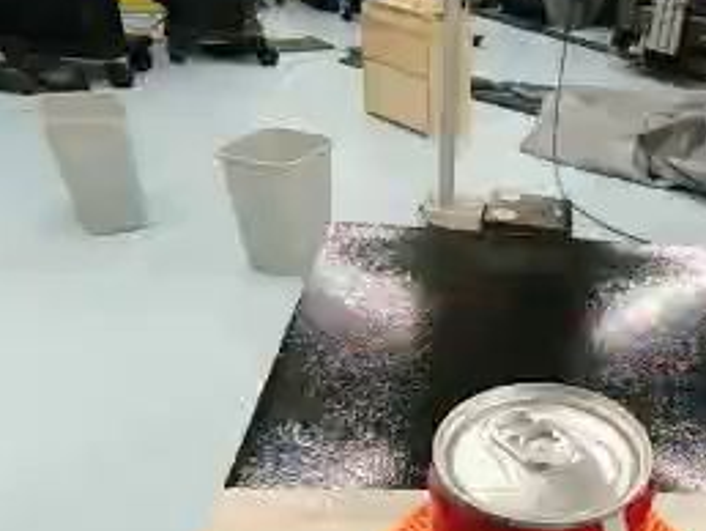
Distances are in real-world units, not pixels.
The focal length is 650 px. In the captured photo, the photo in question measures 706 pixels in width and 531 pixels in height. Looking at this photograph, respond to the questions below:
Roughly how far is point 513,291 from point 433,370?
0.418 feet

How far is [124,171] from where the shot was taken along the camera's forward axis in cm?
251.8

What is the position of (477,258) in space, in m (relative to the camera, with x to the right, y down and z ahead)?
(0.105, -0.008, 0.570)

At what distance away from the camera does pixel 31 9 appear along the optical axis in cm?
419.7

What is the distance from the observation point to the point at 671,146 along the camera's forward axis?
10.891 feet

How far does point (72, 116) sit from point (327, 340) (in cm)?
234.5

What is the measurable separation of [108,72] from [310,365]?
4.18 metres

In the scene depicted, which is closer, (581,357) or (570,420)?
(570,420)

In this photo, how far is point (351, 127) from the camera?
12.827 feet

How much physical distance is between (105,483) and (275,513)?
4.280 ft

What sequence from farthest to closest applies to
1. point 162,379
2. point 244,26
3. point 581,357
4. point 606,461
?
point 244,26, point 162,379, point 581,357, point 606,461

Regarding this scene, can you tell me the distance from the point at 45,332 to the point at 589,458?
2074 millimetres

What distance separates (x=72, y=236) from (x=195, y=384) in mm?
1013

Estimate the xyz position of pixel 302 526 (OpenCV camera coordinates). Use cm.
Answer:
(-2.6, 12.3, 31.2)

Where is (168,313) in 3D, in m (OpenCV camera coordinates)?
(-0.512, 0.156, 2.138)

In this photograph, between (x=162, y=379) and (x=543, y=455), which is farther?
(x=162, y=379)

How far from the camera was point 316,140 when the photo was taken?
7.754 ft

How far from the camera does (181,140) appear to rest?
11.637 feet

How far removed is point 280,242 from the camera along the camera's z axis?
230.2cm

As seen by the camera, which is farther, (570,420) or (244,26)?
(244,26)

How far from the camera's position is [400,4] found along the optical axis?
348.4 centimetres

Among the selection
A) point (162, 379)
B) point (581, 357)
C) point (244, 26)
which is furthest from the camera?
point (244, 26)

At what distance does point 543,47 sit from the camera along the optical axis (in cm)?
613.5
